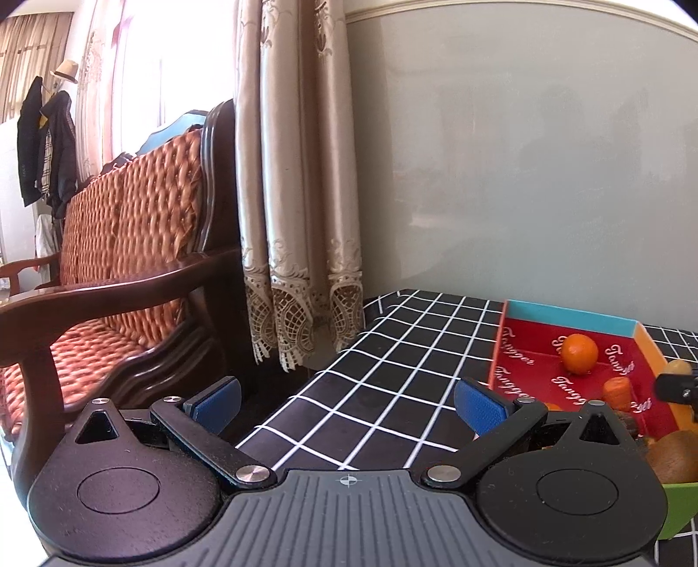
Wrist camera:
Which of the surface at 151,390 and the surface at 438,446 is at the front, depth-wise? Answer: the surface at 438,446
Which of the surface at 403,42 and the surface at 615,353 is at the front, depth-wise? Answer: the surface at 615,353
Which of the surface at 626,253 and the surface at 539,421 is at the front, depth-wise? Answer: the surface at 539,421
Can you measure the surface at 614,171 to the surface at 438,446? Don't use digits. Answer: nineteen inches
Find out if the surface at 614,171 is farther than 10 inches from the camera Answer: yes
I want to know how far the surface at 615,353 is from the surface at 403,42. Don't use digits. Answer: twenty-three inches
